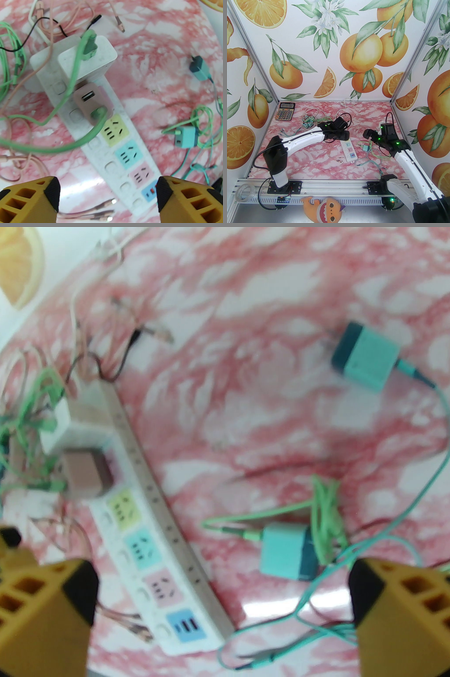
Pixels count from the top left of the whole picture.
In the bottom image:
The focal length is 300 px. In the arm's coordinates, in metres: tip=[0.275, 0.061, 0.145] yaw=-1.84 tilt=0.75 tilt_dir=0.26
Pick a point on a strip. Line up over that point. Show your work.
Strip: at (162, 551)
Where the gripper would land: (298, 532)
Offset right in the picture ~ -0.116 m
Offset up in the picture ~ -0.024 m
Picture right, in the arm's axes = (cos(yaw), sin(yaw)) = (cos(-1.84), sin(-1.84)) = (-0.266, -0.964)
Picture up, in the arm's axes = (-sin(yaw), cos(yaw)) = (0.964, -0.266)
Move = offset right * picture right + offset up * picture up = -0.116 * (-0.266, -0.964) + (-0.024) * (0.964, -0.266) = (0.008, 0.118) m
Target = tip + move = (0.275, 0.061) + (0.008, 0.118) = (0.283, 0.179) m
Length of the move = sqrt(0.008**2 + 0.118**2) = 0.118 m
Lined up to begin with (within 0.02 m)? 0.118 >= 0.02, so no
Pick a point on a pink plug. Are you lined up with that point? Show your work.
Pink plug: at (86, 473)
Where the gripper would land: (298, 532)
Offset right in the picture ~ -0.184 m
Offset up in the picture ~ 0.045 m
Picture right, in the arm's axes = (cos(yaw), sin(yaw)) = (cos(-1.84), sin(-1.84)) = (-0.266, -0.964)
Picture up, in the arm's axes = (-sin(yaw), cos(yaw)) = (0.964, -0.266)
Move = offset right * picture right + offset up * picture up = -0.184 * (-0.266, -0.964) + 0.045 * (0.964, -0.266) = (0.092, 0.165) m
Target = tip + move = (0.275, 0.061) + (0.092, 0.165) = (0.367, 0.226) m
Length of the move = sqrt(0.092**2 + 0.165**2) = 0.189 m
Lined up (within 0.02 m)? 0.189 >= 0.02, so no
